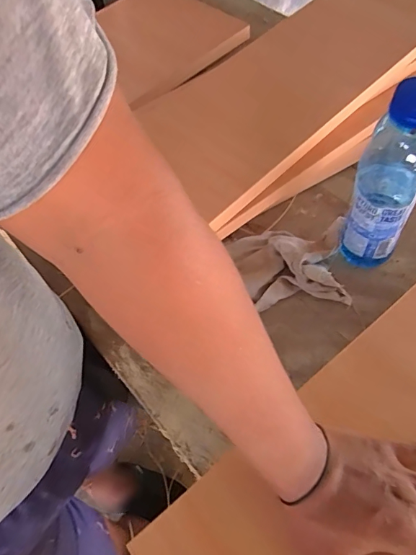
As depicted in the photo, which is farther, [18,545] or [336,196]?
[336,196]

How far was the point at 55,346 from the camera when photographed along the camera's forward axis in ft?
1.14

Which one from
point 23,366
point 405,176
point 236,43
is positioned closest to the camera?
point 23,366

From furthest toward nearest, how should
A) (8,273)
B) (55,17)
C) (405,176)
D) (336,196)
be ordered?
(336,196)
(405,176)
(8,273)
(55,17)

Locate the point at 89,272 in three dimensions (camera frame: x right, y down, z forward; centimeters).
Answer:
(-5.5, -0.2, 20.4)

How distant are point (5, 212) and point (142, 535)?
27.3 centimetres

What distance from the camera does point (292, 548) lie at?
1.011ft

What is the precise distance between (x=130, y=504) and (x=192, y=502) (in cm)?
82.8

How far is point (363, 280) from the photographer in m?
0.47

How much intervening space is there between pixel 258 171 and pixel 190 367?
24.8 centimetres

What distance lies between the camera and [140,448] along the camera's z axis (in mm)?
1125

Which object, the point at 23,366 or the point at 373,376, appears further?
the point at 373,376

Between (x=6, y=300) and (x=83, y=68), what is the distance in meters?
0.16

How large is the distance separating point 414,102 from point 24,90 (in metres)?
0.28

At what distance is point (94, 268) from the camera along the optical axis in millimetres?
198

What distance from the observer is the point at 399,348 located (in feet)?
1.27

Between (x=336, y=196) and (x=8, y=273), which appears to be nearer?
(x=8, y=273)

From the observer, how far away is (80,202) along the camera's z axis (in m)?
0.18

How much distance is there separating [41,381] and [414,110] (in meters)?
0.35

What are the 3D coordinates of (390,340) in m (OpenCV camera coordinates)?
(0.175, 0.061, 0.392)

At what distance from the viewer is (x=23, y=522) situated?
0.42 meters

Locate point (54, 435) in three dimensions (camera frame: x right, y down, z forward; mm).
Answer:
(-130, 135, 372)

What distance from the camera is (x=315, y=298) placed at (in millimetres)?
462
